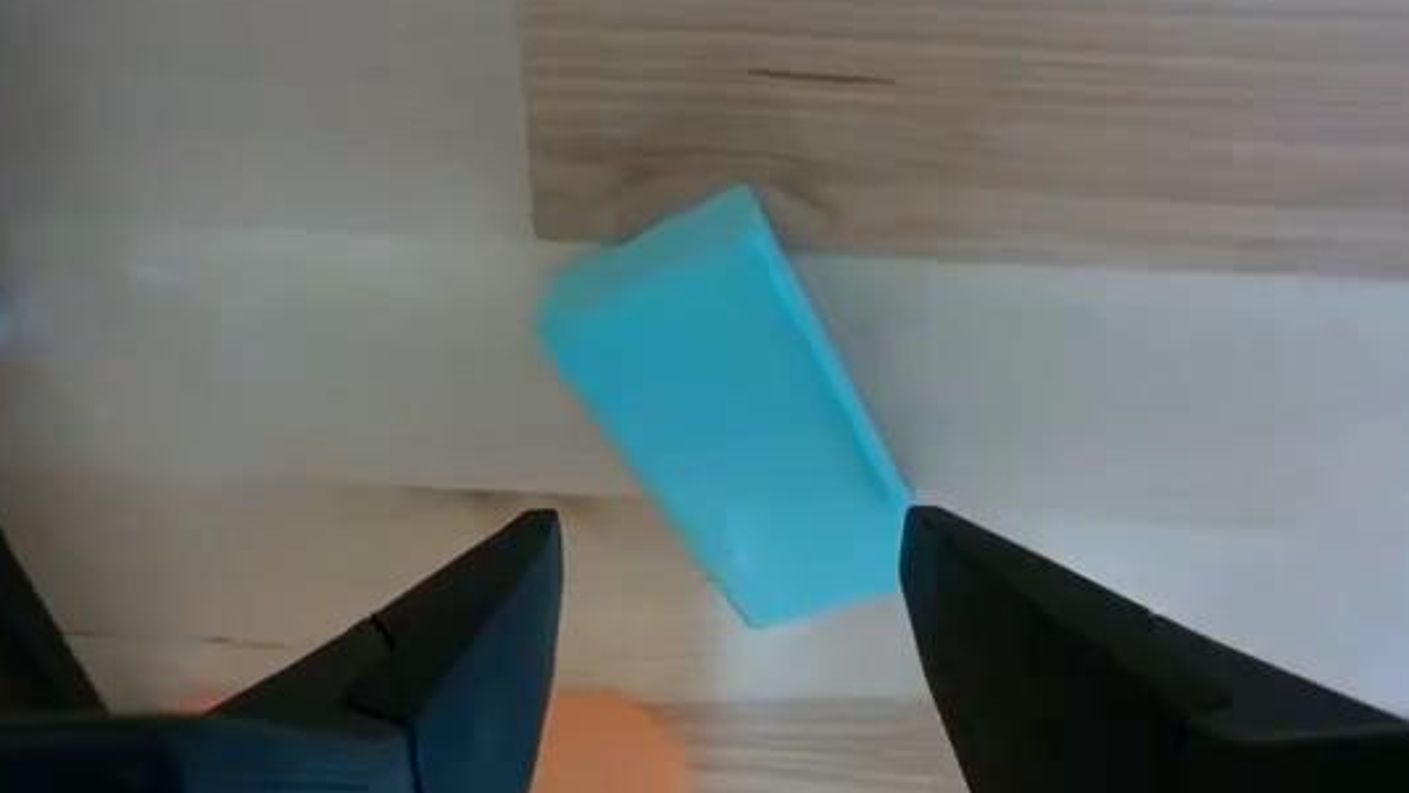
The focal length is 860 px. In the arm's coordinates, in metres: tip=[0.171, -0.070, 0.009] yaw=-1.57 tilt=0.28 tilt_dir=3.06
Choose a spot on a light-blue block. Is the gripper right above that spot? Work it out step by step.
Light-blue block: pixel (722, 475)
Spot straight below the gripper: (725, 485)
Offset right in the image ≈ -0.001 m
Offset up in the image ≈ 0.002 m
Image right, in the arm's axes = (cos(yaw), sin(yaw)) = (cos(-1.57), sin(-1.57)) = (0.001, -1.000)
Image up, in the arm's axes = (-sin(yaw), cos(yaw)) = (1.000, 0.001)
Move = offset right · image right + offset up · image up = -0.001 · (0.001, -1.000) + 0.002 · (1.000, 0.001) = (0.002, 0.001) m
Target = tip + move = (0.171, -0.070) + (0.002, 0.001) = (0.173, -0.069) m
Length of the move = √(0.002² + 0.001²) = 0.002 m
Lined up (within 0.02 m)? 0.002 < 0.02, so yes
